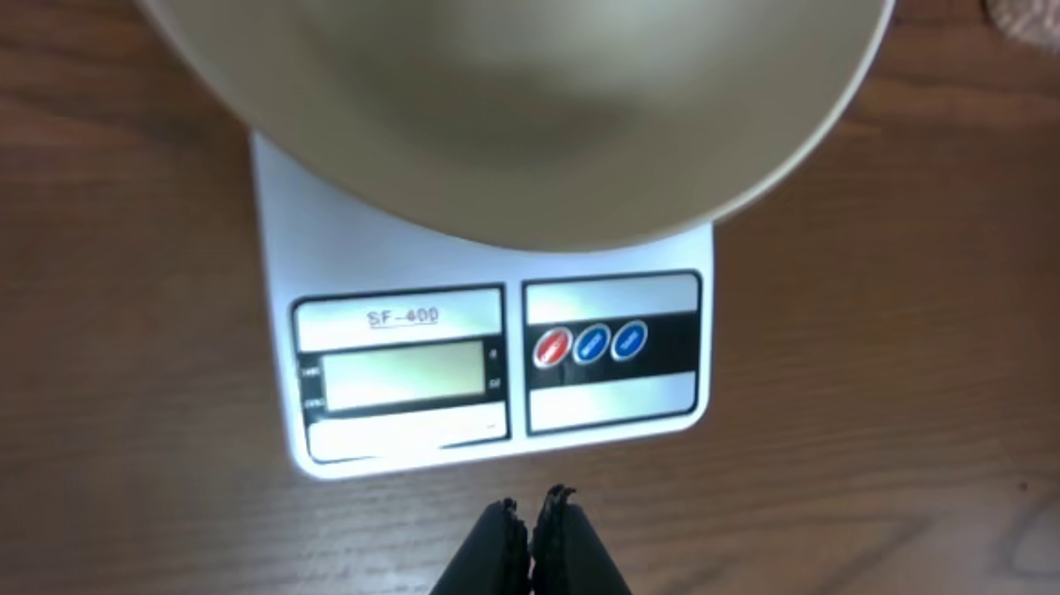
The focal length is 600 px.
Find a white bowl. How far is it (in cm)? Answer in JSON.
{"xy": [544, 125], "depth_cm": 17.7}
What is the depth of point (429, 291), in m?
0.192
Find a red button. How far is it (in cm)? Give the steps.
Position in the image: (553, 345)
Edges: (535, 364), (569, 331)
Size in pixels = √((569 - 535)² + (364 - 331)²) = 47 px
Actual size ≈ 1.6 cm
Depth = focal length · actual size / size in pixels = 600 · 1.6 / 47 = 20.4 cm
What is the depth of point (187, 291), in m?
0.192
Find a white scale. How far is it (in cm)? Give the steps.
Position in the image: (467, 353)
Edges: (271, 310), (712, 264)
Size in pixels = √((712 - 271)² + (310 - 264)²) = 443 px
Actual size ≈ 15.1 cm
Depth = focal length · actual size / size in pixels = 600 · 15.1 / 443 = 20.5 cm
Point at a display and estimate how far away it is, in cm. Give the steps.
Position in the image: (398, 375)
Edges: (325, 383), (483, 366)
Size in pixels = √((483 - 325)² + (383 - 366)²) = 159 px
Actual size ≈ 5.1 cm
Depth = focal length · actual size / size in pixels = 600 · 5.1 / 159 = 19.2 cm
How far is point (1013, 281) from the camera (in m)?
0.283
